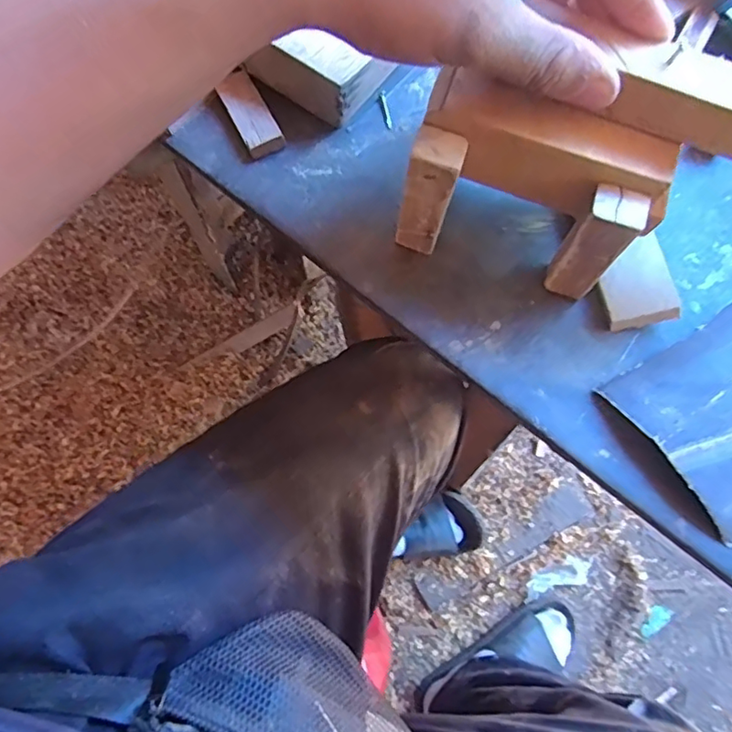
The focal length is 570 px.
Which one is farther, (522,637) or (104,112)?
(522,637)

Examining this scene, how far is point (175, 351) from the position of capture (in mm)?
1045

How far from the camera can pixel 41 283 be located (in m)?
1.030

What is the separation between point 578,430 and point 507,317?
2.61 inches

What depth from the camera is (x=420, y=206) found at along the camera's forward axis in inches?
10.39

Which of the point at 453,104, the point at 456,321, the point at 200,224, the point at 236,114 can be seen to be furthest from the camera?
the point at 200,224

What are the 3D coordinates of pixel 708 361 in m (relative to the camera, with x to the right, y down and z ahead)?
(0.163, -0.002, 0.270)

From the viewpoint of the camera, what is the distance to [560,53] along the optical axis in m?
0.200

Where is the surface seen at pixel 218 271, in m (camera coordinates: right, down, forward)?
(-0.242, -0.155, 0.932)

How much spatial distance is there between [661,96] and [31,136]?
8.94 inches

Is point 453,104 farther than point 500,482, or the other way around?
point 500,482

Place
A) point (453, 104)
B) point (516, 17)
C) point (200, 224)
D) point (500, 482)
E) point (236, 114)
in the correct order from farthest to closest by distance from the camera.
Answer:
point (500, 482)
point (200, 224)
point (236, 114)
point (453, 104)
point (516, 17)

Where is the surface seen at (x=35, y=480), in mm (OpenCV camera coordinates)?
(-535, 186, 919)

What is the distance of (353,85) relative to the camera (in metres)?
0.314

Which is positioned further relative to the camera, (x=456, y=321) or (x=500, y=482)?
(x=500, y=482)

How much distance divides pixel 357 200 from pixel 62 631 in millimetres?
304

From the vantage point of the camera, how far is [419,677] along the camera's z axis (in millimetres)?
884

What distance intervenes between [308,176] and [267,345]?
0.690m

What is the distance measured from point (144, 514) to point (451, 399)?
0.269 m

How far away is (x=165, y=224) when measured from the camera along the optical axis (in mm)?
1008

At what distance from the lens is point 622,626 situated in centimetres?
90.9

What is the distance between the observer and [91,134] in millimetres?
199

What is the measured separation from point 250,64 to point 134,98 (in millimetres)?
166
